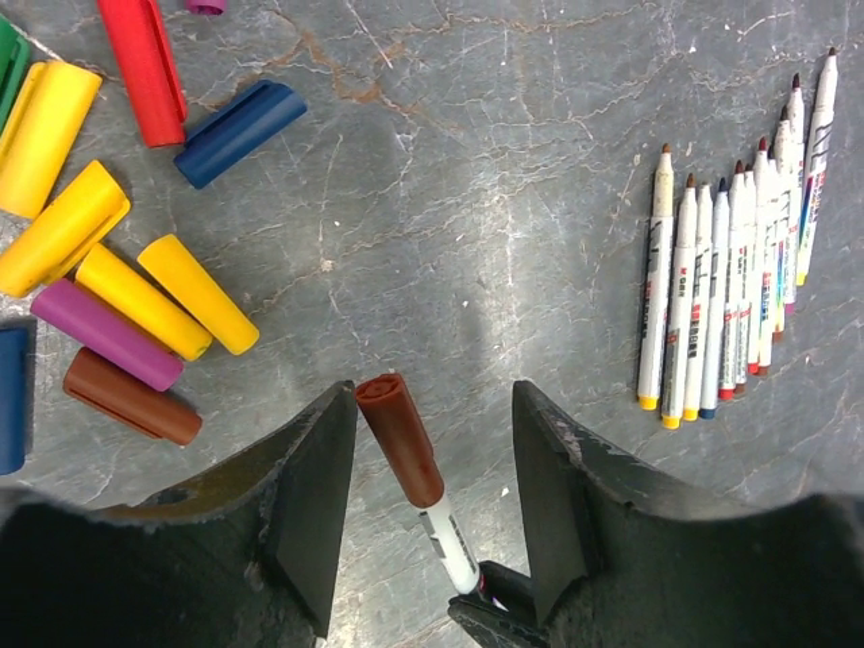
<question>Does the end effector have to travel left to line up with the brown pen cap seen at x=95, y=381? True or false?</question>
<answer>true</answer>
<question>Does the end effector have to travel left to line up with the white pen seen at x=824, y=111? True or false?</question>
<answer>false</answer>
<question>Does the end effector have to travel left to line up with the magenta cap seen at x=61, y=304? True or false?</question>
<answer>true</answer>
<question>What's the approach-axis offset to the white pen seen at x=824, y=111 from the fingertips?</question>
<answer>198 millimeters</answer>
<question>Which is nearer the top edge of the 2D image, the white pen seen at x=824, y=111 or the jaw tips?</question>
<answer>the white pen seen at x=824, y=111</answer>
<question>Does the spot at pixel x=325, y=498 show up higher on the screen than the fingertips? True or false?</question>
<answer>false</answer>
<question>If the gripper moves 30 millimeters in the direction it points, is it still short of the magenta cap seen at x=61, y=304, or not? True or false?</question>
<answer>false</answer>
